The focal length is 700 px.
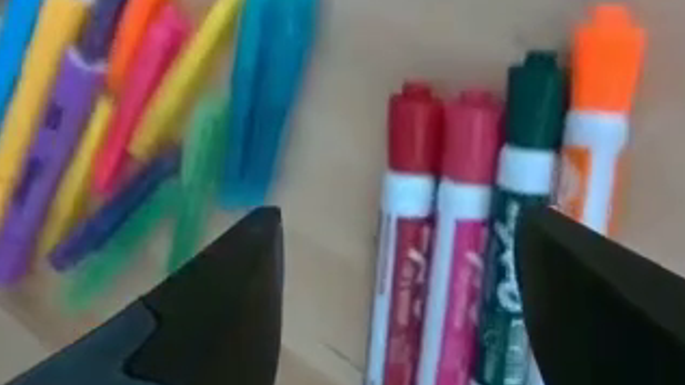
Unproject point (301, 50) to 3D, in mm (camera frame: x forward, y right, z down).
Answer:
(241, -14, -49)

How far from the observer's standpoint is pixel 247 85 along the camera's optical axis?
0.811ft

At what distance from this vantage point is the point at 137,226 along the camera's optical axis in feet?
0.937

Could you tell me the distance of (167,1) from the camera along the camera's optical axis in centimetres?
26.2

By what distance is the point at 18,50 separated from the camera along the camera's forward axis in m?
0.285

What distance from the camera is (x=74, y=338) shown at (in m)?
0.327

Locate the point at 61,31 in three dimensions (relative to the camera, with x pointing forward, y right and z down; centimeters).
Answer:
(27.4, -11.1, -6.4)

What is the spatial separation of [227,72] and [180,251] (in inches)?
2.94

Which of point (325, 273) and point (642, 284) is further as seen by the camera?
point (325, 273)

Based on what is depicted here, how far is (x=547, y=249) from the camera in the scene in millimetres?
101

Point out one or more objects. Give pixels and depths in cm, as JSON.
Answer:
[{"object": "loose markers", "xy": [72, 63], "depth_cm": 27.3}]

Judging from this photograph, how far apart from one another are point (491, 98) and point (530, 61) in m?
0.019

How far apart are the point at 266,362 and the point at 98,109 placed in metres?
0.212

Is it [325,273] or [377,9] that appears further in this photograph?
[325,273]

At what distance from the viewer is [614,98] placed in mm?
192

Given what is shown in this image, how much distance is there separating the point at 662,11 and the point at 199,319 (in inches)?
6.70

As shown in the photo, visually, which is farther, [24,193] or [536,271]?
[24,193]

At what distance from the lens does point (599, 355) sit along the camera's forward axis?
8.7cm
